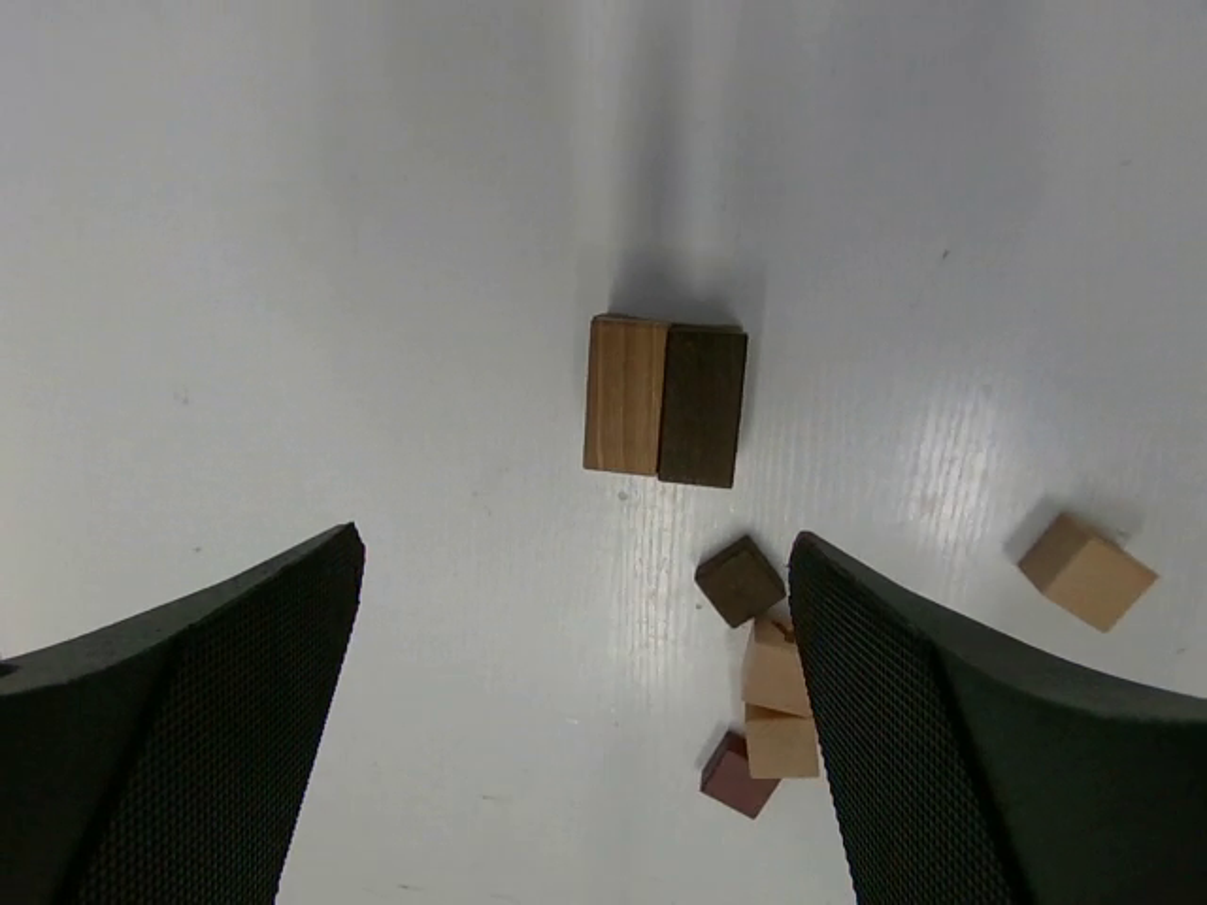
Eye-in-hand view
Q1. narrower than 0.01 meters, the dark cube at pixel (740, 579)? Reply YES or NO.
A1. NO

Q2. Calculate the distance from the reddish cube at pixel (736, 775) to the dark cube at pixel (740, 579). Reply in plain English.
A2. 0.100 meters or so.

